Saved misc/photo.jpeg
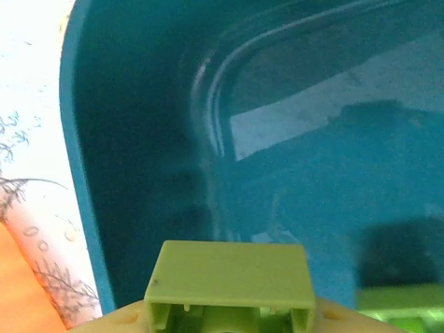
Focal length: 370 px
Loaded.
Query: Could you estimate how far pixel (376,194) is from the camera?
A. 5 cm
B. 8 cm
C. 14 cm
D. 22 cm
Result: C
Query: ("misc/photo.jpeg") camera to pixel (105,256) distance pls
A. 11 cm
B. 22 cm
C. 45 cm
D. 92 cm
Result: A
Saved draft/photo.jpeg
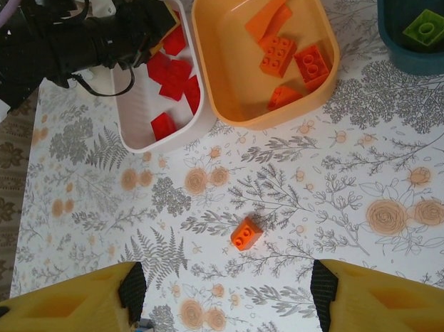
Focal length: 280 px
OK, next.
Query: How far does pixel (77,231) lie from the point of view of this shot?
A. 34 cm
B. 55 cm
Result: B
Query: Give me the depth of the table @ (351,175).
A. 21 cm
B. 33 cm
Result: B
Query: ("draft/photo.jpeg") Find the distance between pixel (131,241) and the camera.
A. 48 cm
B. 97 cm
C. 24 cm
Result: A
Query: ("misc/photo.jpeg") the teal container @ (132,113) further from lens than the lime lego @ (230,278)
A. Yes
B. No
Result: A
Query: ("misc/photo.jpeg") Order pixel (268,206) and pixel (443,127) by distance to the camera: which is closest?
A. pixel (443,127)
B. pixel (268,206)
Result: A
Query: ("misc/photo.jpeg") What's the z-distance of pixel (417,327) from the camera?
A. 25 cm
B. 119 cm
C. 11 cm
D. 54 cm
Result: C
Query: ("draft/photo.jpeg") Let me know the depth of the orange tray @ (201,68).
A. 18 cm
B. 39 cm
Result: B
